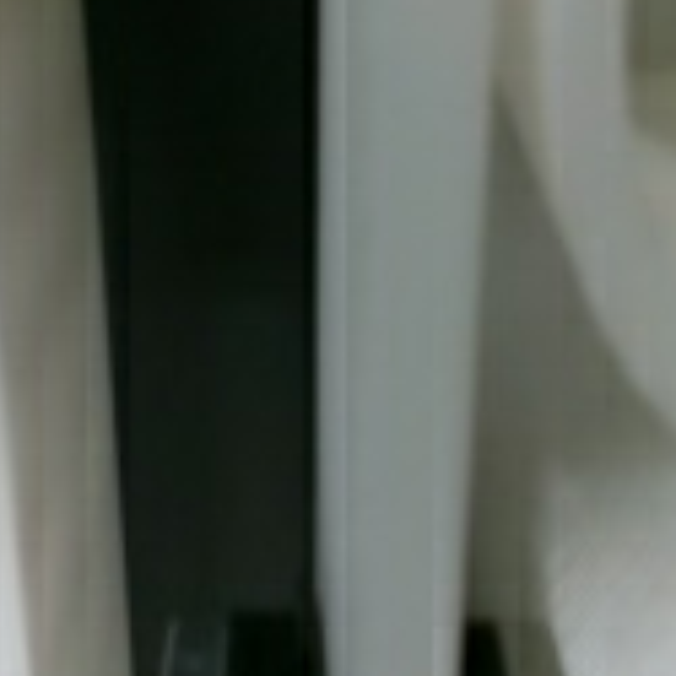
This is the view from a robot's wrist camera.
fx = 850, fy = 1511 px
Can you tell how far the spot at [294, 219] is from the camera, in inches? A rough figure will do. Approximately 4 in.
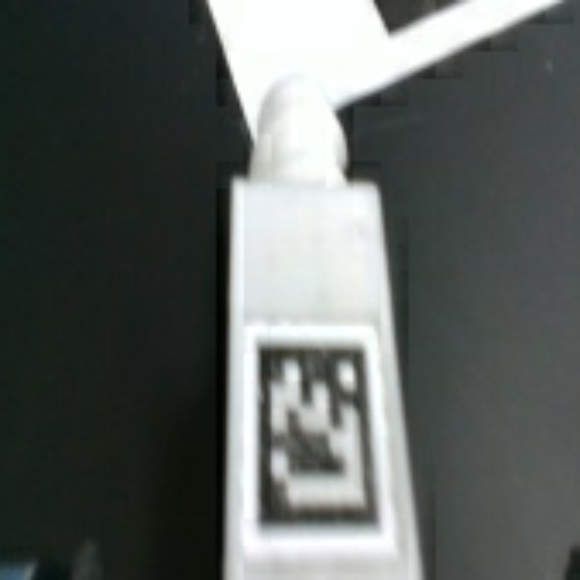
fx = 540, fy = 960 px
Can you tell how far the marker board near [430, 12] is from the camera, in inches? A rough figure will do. Approximately 7 in.
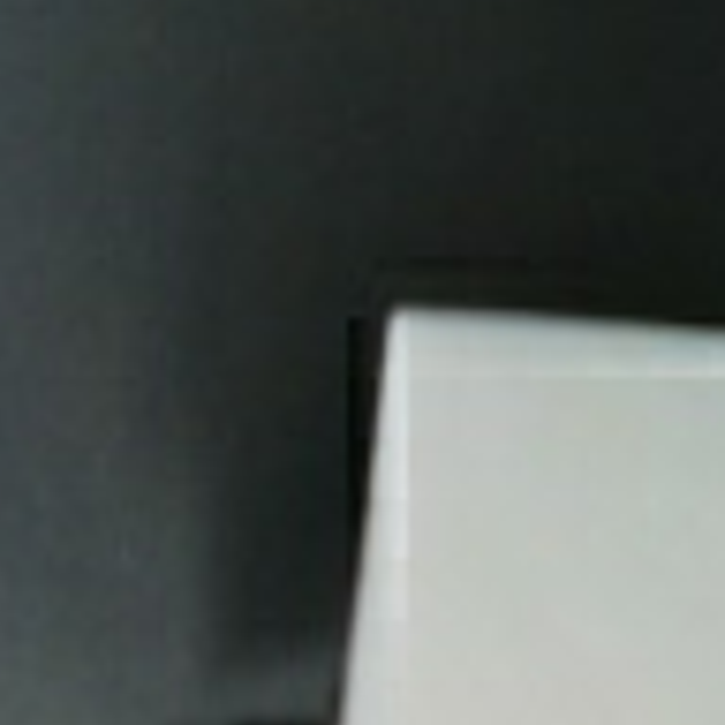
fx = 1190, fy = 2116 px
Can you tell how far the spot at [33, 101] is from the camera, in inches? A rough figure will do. Approximately 4 in.
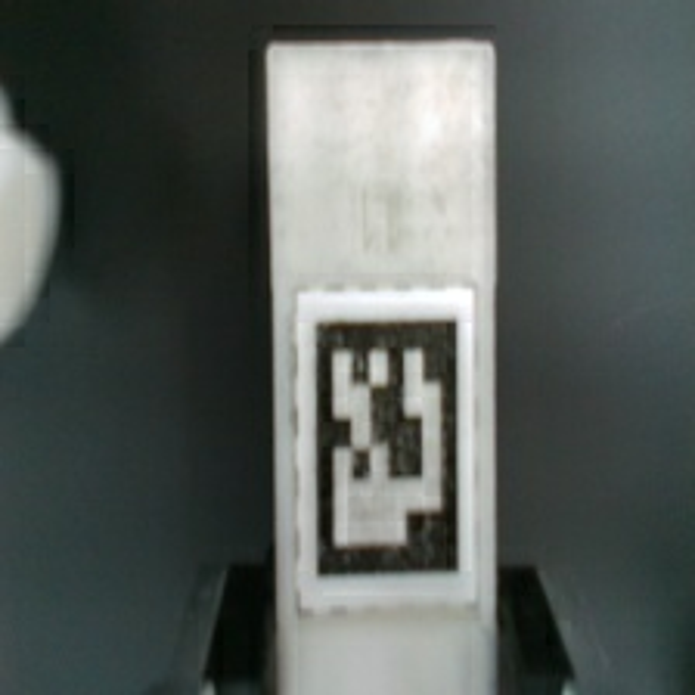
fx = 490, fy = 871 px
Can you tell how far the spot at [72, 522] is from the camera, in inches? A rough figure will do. Approximately 4 in.
